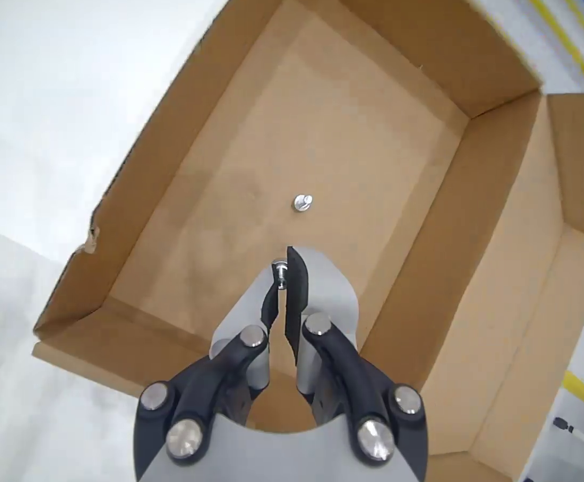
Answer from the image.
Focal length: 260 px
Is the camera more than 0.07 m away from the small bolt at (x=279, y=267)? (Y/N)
Y
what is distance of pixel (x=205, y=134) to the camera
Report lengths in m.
approx. 0.187 m
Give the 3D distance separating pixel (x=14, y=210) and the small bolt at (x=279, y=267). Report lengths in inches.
approx. 7.2 in
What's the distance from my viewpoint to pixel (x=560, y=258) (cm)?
approx. 29.2 cm
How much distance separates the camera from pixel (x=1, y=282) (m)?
approx. 0.153 m
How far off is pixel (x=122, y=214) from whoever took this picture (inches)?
approx. 5.4 in
